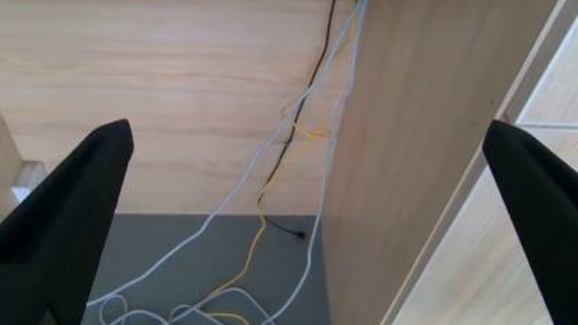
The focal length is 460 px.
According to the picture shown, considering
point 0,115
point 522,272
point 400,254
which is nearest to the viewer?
point 522,272

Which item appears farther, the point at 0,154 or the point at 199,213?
the point at 199,213

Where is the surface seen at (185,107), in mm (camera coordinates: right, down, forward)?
(-218, -116, 1000)

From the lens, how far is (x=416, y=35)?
0.612 metres

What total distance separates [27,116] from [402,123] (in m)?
0.806

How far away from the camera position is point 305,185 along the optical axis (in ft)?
3.909

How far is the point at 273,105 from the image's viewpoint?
39.57 inches

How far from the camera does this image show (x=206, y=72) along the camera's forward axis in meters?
0.935

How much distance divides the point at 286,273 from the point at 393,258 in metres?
0.546

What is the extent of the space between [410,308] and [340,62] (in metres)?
0.474

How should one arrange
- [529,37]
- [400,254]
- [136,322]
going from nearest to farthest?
[529,37] → [400,254] → [136,322]

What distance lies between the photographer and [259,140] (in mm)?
1081

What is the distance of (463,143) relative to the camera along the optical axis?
466mm

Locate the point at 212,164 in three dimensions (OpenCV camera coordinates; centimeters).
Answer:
(-18.3, 0.7, 113.5)

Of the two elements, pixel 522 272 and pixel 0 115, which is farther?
pixel 0 115

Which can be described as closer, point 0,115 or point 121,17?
point 121,17

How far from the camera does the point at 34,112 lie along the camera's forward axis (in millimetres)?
1003

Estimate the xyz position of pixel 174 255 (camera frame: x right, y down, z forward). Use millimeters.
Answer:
(-287, 235, 1189)

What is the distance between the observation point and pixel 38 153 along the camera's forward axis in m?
1.092

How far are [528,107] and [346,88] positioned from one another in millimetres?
603

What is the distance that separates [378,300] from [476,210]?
0.316 meters

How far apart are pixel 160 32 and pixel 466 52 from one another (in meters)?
0.591

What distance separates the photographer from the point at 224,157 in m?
1.119
